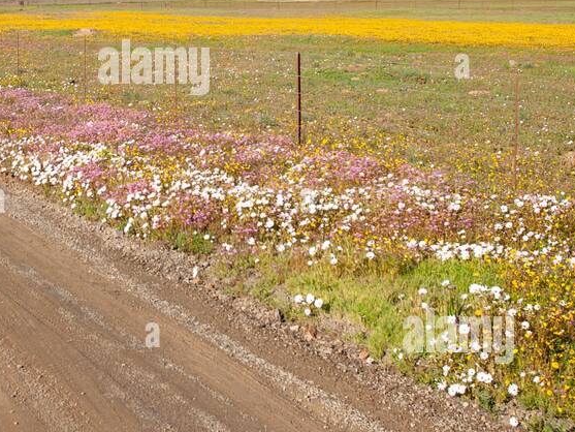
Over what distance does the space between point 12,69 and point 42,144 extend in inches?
627

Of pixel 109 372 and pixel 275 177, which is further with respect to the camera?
pixel 275 177

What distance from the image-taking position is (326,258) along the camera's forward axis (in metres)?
9.70

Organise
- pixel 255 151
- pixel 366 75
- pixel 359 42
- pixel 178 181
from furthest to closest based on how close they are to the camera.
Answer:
pixel 359 42 → pixel 366 75 → pixel 255 151 → pixel 178 181

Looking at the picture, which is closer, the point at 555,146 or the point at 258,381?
the point at 258,381

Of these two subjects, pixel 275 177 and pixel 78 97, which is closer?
pixel 275 177

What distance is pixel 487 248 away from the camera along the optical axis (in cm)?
979

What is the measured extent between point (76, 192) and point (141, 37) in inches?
1544

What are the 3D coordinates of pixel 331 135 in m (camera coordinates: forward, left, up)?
(16.82, -1.01, 1.95)

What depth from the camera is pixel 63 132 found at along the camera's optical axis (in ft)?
52.2

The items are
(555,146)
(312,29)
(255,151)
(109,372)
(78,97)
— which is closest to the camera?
(109,372)

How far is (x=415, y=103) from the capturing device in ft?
75.2

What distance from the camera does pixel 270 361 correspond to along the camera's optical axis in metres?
7.46

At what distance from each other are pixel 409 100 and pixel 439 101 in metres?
0.94

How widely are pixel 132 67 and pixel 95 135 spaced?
17.7 metres

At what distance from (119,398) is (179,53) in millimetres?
33936

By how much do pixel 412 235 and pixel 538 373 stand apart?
3.43m

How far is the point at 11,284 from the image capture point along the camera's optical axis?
8527mm

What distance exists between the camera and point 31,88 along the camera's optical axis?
73.9 ft

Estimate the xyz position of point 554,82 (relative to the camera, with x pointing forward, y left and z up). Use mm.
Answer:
(29493, -10471, 5503)

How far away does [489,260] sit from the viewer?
31.7 feet

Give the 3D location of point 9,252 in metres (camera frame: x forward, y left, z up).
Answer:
(9.57, 4.02, -0.57)

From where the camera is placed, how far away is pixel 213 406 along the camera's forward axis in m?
6.49
